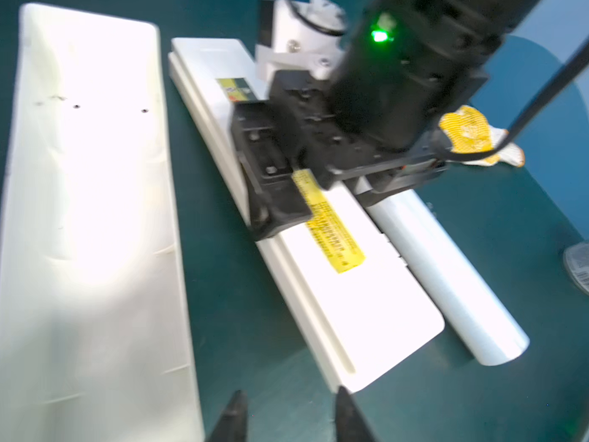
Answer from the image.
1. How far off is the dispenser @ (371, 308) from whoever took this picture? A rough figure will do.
17 cm.
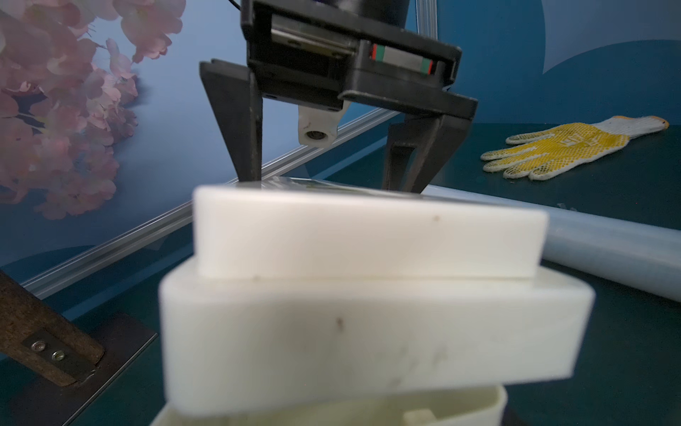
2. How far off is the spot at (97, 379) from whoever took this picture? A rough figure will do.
28 cm.
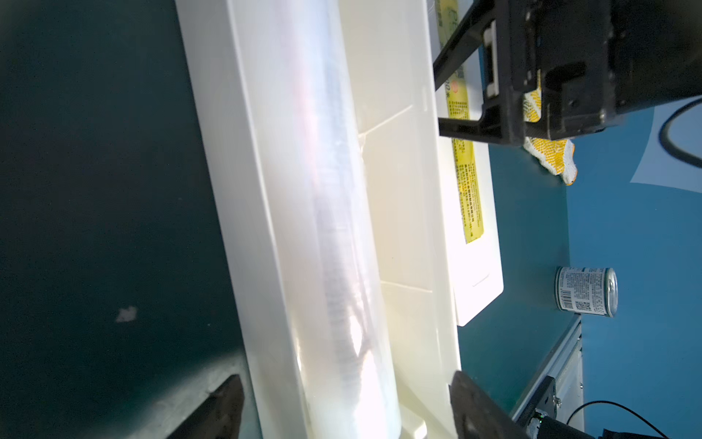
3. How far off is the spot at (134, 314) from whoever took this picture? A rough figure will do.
10 cm.
